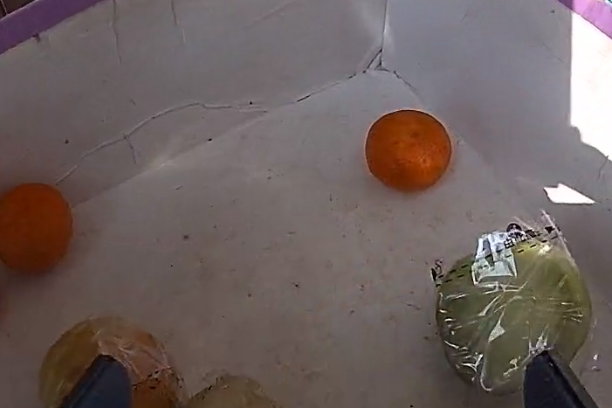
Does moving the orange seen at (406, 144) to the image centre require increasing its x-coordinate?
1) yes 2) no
2

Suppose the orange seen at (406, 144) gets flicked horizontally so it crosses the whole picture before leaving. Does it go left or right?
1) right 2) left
2

